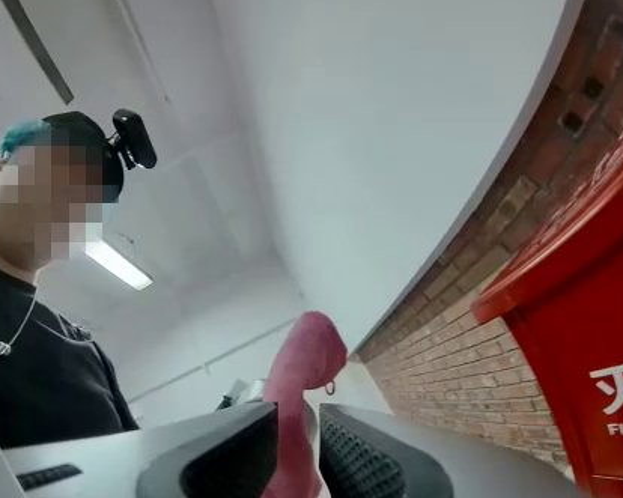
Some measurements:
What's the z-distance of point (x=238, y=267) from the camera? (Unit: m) About 3.043 m
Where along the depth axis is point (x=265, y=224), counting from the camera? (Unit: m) About 2.725 m
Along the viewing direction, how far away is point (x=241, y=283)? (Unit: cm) About 290.4 cm
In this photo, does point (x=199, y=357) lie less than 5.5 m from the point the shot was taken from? Yep
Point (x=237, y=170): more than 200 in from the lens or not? Nope
